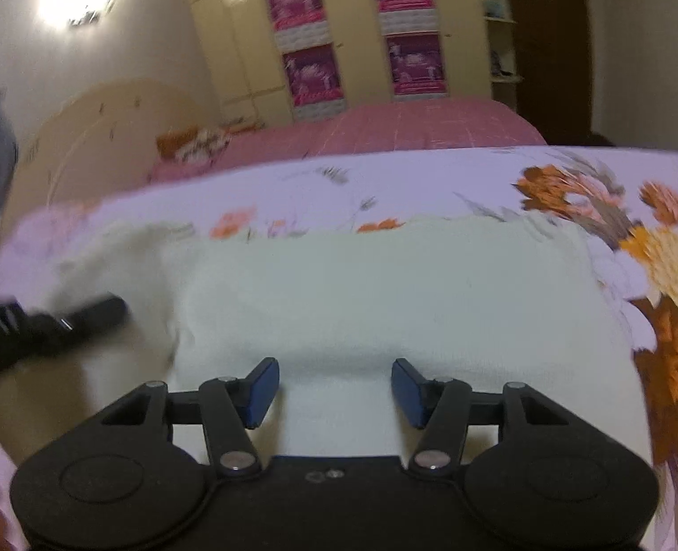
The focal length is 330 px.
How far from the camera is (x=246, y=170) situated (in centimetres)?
45.6

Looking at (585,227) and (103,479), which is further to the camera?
(585,227)

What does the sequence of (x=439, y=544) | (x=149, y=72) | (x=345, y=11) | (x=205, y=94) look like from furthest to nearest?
(x=205, y=94)
(x=345, y=11)
(x=149, y=72)
(x=439, y=544)

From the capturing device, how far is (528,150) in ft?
1.17

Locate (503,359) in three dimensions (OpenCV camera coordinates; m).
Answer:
(0.088, 0.044, 0.159)

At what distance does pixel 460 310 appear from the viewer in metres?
0.19

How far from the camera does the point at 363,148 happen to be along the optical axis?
116.2cm

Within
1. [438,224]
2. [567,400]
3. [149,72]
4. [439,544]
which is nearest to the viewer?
[439,544]

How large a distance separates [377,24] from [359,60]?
0.31 meters

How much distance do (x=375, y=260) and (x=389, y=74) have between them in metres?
2.27

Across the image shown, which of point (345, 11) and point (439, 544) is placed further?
point (345, 11)

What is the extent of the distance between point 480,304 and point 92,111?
5.824 feet

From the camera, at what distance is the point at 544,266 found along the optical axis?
205 millimetres

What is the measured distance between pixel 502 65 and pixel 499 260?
2.79 meters

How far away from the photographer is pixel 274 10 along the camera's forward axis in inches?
69.07

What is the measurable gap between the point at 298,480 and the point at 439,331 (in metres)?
0.15

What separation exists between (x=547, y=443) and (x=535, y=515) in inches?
0.90

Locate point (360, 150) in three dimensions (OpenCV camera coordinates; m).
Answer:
(0.080, -0.461, 1.157)

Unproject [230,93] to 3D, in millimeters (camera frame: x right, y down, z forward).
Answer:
(-840, -1432, 2220)

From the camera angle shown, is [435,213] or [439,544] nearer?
[439,544]

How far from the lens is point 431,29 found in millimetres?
1717

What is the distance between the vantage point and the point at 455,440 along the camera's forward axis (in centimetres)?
6.2

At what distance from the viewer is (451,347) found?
17.2 centimetres
